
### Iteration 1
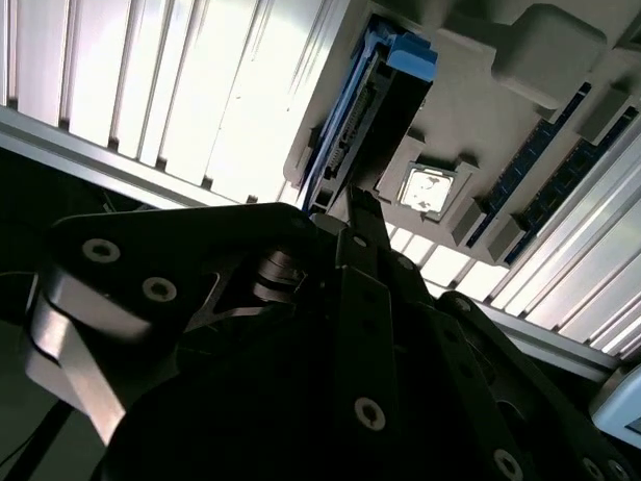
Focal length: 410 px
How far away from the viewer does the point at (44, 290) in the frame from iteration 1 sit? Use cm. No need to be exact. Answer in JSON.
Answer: {"value_cm": 7}
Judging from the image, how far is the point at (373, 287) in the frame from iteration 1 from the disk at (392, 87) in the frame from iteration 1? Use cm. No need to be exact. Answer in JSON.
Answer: {"value_cm": 8}

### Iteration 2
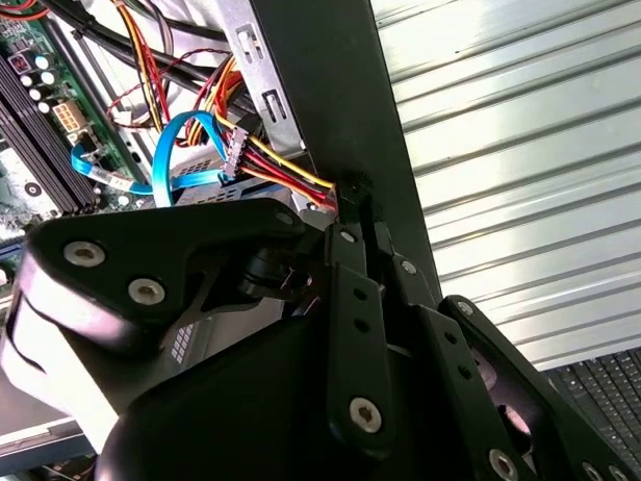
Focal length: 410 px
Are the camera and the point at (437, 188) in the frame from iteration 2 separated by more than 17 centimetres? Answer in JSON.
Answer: {"value": true}
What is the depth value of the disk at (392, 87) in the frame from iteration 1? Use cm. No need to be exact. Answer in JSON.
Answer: {"value_cm": 15}
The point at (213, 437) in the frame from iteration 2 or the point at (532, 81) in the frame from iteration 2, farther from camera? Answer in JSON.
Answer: {"value": "point at (532, 81) in the frame from iteration 2"}
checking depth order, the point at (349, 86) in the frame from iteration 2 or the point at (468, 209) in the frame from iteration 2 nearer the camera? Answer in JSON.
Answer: {"value": "point at (349, 86) in the frame from iteration 2"}
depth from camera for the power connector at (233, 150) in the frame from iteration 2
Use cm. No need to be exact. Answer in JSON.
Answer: {"value_cm": 16}
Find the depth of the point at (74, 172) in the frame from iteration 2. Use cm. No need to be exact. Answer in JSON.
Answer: {"value_cm": 31}
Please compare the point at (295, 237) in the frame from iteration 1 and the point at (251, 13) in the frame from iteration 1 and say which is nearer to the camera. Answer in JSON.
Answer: {"value": "point at (295, 237) in the frame from iteration 1"}
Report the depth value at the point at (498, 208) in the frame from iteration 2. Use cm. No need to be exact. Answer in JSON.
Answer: {"value_cm": 37}
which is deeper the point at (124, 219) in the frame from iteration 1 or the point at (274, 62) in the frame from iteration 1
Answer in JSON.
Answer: {"value": "point at (274, 62) in the frame from iteration 1"}
